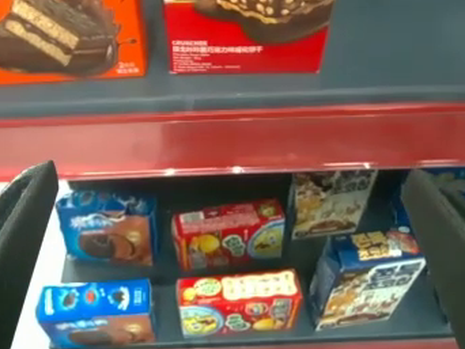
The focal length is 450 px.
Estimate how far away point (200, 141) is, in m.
0.261
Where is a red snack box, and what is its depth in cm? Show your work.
Pixel: (238, 303)
Endpoints: (179, 308), (300, 298)
Size in pixels = √((300 − 179)² + (308 − 298)²) = 121 px
True size ≈ 14.2 cm
Distance from the camera = focal length × true size / size in pixels = 450 × 14.2 / 121 = 52.8 cm
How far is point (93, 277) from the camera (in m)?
0.615
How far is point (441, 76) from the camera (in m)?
0.266
